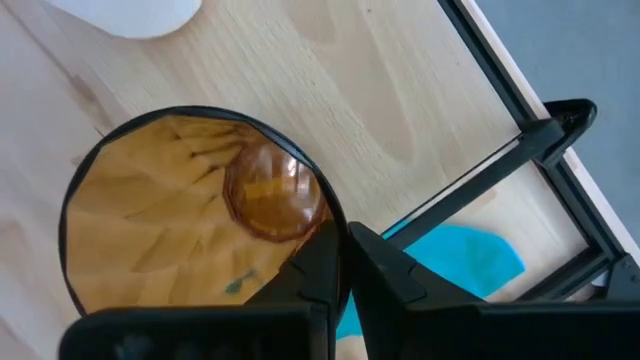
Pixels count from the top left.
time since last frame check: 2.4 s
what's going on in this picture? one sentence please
a black gripper is at the dark rim of a see-through amber container on a light wooden surface, with a black frame and something turquoise off to the right.

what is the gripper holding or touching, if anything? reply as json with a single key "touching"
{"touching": "rim of the amber container"}

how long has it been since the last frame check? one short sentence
it's been 2.4 s since the last frame check.

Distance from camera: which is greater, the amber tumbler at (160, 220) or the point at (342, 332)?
the point at (342, 332)

